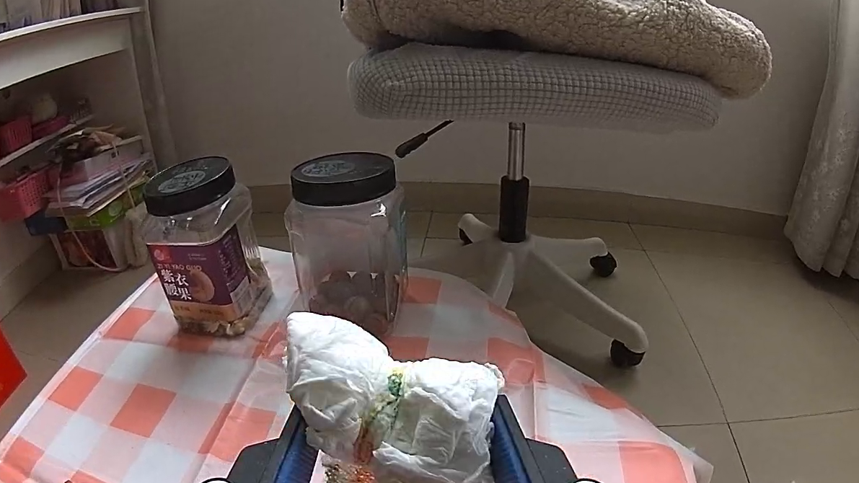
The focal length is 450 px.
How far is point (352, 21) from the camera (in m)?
0.421
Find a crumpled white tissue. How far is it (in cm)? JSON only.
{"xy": [397, 412], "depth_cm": 10.4}
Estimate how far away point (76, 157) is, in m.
0.933
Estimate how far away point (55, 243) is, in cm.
112.3
